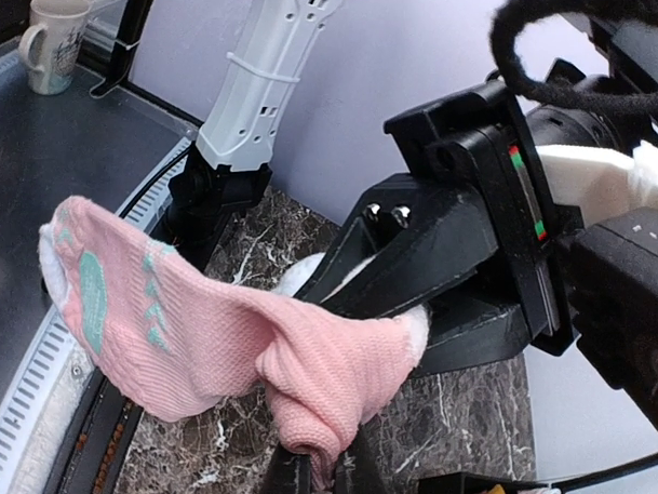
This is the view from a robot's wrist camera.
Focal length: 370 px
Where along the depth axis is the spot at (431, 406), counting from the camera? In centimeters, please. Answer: ~51.7 cm
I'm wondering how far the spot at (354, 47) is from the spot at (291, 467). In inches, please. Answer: ~20.2 in
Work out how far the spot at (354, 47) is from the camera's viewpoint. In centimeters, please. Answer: ~46.2 cm
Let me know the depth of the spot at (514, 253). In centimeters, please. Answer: ~9.8 cm
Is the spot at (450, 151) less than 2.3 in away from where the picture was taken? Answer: No
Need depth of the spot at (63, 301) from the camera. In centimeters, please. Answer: ~12.5 cm
